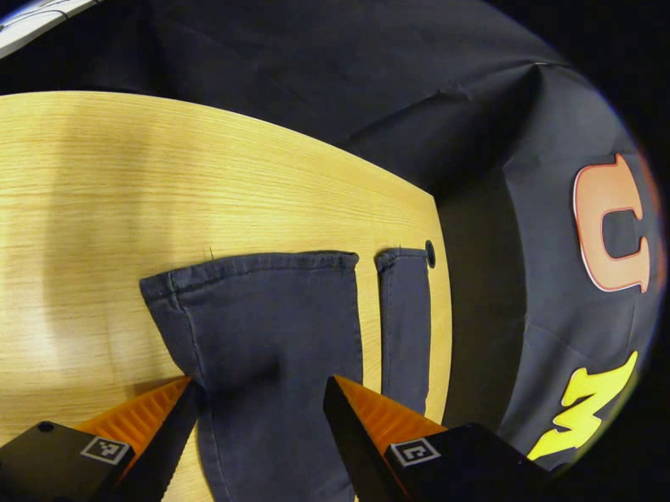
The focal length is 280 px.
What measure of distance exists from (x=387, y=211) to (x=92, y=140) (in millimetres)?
323

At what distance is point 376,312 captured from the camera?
28.2cm

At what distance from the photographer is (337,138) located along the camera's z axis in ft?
2.14

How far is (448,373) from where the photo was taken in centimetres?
56.2

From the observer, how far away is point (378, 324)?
0.929 ft

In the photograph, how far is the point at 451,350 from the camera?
1.895 ft

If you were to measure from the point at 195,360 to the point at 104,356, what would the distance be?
0.162 ft

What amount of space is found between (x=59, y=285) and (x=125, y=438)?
7.9 centimetres

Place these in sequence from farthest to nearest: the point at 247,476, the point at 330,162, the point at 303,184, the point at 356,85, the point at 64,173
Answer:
the point at 356,85 > the point at 330,162 > the point at 303,184 > the point at 247,476 > the point at 64,173

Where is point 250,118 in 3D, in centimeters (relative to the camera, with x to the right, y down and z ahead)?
(-5.9, -12.2, 18.6)

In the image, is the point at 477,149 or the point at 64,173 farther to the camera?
the point at 477,149

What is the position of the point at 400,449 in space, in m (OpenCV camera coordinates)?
(0.026, 0.068, 0.062)

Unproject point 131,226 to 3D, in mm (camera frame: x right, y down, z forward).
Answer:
(-96, -16, 104)

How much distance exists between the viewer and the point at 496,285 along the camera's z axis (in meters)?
0.53

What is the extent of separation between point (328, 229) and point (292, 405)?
16.2cm

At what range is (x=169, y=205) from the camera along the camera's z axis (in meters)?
0.12

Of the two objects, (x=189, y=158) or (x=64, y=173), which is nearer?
(x=64, y=173)

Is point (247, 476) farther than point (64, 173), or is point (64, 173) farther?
point (247, 476)

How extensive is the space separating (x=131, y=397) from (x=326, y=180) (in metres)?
0.24

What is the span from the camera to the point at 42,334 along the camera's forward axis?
0.06 metres

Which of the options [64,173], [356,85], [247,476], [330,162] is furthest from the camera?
[356,85]

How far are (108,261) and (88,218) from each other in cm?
2.6

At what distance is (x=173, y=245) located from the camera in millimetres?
121
